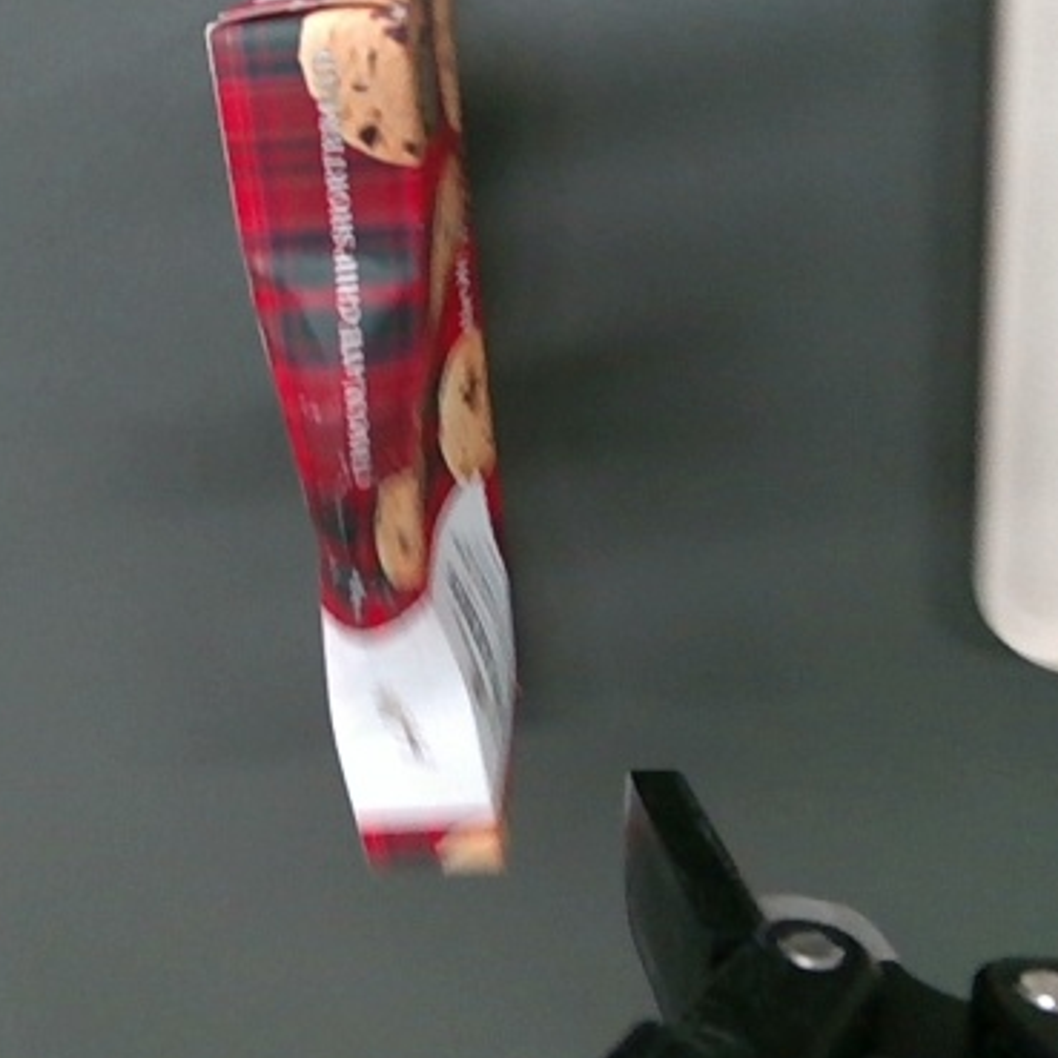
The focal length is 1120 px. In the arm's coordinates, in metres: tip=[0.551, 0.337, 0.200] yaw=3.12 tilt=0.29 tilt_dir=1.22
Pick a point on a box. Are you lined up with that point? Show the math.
Box: at (385, 379)
Where the gripper would land: (364, 445)
Gap right in the picture ≈ 0.005 m
Gap up in the picture ≈ 0.016 m
Picture right, in the arm's axes = (cos(yaw), sin(yaw)) = (cos(3.12), sin(3.12)) = (-1.000, 0.022)
Picture up, in the arm's axes = (-sin(yaw), cos(yaw)) = (-0.022, -1.000)
Move = gap right × picture right + gap up × picture up = 0.005 × (-1.000, 0.022) + 0.016 × (-0.022, -1.000) = (-0.005, -0.016) m
Goal = tip + move = (0.551, 0.337) + (-0.005, -0.016) = (0.546, 0.321) m
Distance to move = √((-0.005)² + (-0.016)²) = 0.017 m
Lined up (within 0.02 m)? 0.017 < 0.02, so yes
